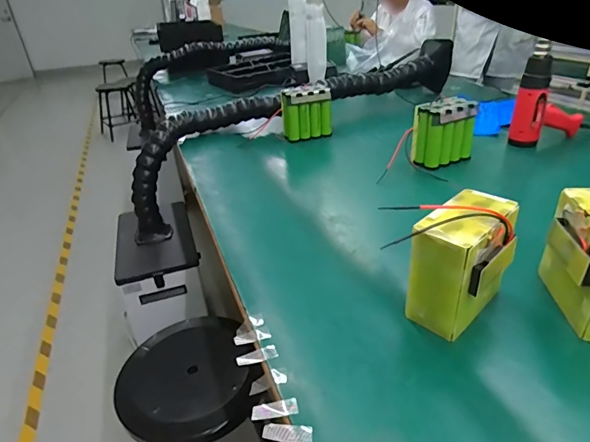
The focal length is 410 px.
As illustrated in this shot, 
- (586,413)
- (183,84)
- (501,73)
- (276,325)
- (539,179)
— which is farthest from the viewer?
(501,73)

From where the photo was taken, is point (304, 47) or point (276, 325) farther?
point (304, 47)

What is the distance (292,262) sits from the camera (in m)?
0.68

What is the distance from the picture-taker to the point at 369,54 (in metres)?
1.86

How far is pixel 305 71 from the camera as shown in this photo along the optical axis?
1.62 metres

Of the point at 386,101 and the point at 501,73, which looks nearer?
the point at 386,101

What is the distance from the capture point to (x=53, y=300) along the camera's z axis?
182.0 cm

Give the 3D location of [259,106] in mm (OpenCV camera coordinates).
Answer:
(-117, -376, 1334)

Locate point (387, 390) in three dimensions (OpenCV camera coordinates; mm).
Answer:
(106, 194, 465)

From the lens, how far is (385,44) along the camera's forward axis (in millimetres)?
1862

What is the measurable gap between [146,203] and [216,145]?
28.8cm

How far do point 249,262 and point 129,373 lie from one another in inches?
16.93

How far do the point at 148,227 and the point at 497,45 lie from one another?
1.98 meters

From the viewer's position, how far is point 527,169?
1014 mm

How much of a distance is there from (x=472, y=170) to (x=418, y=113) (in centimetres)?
20.4

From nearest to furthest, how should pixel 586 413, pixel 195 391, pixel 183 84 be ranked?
1. pixel 586 413
2. pixel 195 391
3. pixel 183 84

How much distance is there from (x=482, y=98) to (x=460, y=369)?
1.36 m

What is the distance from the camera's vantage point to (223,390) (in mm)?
819

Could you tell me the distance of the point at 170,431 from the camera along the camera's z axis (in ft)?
2.51

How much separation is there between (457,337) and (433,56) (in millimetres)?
1238

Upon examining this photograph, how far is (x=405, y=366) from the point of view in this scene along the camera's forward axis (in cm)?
49.0

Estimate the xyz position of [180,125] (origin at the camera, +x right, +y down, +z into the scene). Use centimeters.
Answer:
(-36.3, -30.2, 128.6)

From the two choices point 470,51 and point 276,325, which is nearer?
point 276,325
